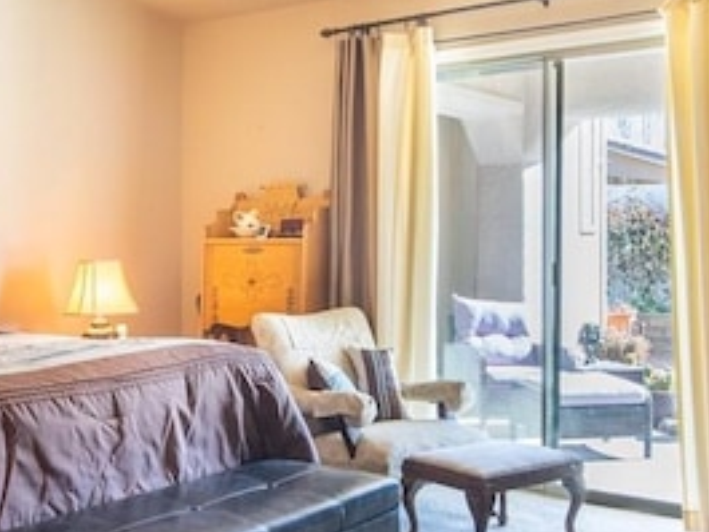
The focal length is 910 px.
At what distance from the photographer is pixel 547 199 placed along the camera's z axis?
4660mm

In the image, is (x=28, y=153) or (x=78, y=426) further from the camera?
(x=28, y=153)

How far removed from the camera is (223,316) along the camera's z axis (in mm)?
5048

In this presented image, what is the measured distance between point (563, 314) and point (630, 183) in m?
0.72

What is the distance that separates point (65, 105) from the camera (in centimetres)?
496

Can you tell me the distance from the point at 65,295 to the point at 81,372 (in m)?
2.54

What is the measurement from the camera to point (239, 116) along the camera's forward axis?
18.4 feet

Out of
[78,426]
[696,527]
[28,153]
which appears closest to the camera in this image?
[78,426]

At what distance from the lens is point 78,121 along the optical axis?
5.05m

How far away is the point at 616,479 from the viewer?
4518mm

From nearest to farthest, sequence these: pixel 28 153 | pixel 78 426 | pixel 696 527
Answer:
1. pixel 78 426
2. pixel 696 527
3. pixel 28 153

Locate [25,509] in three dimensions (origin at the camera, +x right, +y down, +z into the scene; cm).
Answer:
(-84, 62, 230)

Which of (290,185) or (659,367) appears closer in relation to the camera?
(659,367)

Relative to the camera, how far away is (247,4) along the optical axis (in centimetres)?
540

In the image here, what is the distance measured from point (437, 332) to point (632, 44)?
5.87 feet

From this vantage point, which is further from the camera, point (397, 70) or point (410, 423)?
point (397, 70)

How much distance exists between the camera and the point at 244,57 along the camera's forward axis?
5.59 m

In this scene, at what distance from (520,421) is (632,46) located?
196 centimetres

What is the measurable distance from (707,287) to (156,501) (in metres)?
2.56

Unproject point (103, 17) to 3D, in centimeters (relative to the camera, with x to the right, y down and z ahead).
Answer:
(-147, -146, 520)

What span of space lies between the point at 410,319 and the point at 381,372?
709 mm

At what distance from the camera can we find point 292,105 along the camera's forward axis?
17.7 feet

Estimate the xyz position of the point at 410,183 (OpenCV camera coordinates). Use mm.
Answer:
(294, -451, 4898)
